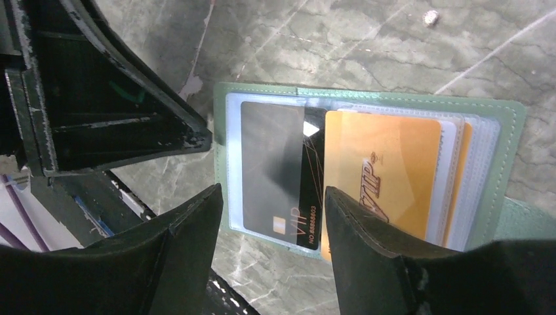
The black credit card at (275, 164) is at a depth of 7.0 inches.
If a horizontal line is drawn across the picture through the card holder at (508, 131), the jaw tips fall below it.
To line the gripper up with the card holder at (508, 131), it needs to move 4.0 inches right.
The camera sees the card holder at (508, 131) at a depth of 4.7 inches.
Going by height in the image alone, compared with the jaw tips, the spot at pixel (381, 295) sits lower.
